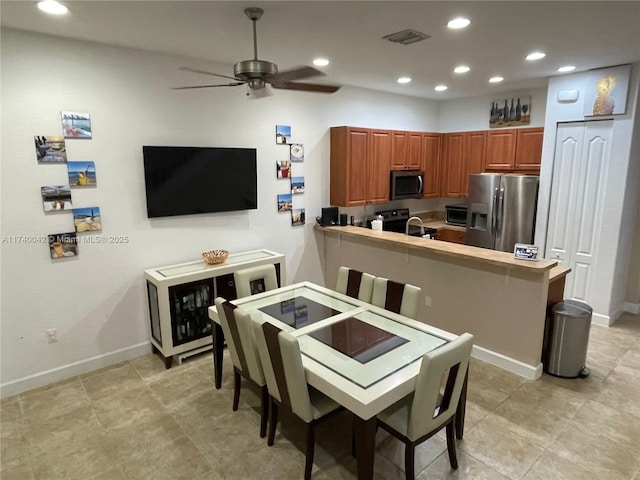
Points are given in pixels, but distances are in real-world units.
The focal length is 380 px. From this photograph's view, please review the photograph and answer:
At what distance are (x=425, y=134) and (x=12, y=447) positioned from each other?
5646 millimetres

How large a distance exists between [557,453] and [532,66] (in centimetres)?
349

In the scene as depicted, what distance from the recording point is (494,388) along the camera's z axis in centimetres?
321

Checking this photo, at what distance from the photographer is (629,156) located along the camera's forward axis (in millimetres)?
4035

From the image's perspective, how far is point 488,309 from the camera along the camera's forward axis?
3551mm

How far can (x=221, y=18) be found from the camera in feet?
8.50

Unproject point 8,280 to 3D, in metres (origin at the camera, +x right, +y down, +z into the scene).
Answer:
(-2.50, 0.32, 3.05)

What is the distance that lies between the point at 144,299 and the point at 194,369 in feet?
2.82

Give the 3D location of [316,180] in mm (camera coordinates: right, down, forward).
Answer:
(-46, -776, 4965)

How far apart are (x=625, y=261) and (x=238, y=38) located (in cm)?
492

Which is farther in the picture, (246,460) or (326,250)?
(326,250)

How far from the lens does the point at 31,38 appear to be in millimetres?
2906

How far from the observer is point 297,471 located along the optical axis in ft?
7.74

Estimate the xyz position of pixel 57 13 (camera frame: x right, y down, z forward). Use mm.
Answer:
(-1741, -1503, 2525)

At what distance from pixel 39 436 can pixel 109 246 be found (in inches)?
61.0

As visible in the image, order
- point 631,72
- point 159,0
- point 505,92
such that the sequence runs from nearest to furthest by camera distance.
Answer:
point 159,0, point 631,72, point 505,92

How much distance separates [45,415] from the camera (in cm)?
292

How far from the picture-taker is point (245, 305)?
3.01m

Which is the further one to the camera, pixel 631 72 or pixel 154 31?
pixel 631 72

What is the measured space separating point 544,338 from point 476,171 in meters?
2.96

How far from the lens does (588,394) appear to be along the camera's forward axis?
3.12 metres

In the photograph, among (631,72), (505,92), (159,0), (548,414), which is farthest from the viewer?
(505,92)
